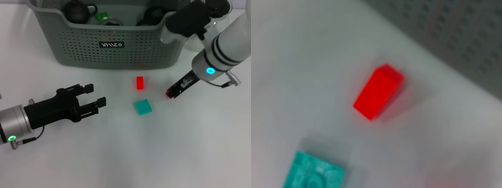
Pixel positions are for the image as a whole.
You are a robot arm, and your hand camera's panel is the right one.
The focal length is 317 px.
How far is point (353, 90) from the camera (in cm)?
21.5
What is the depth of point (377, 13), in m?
0.226
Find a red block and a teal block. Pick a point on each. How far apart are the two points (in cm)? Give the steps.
Red block: pixel (379, 91), depth: about 19.8 cm
Teal block: pixel (313, 174), depth: about 19.5 cm
Offset across the image: about 6.4 cm
Depth offset = 19.8 - 19.5 = 0.3 cm
Straight-line distance = sqrt(offset across the image^2 + depth offset^2) = sqrt(6.4^2 + 0.3^2) = 6.4 cm
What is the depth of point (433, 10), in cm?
14.9
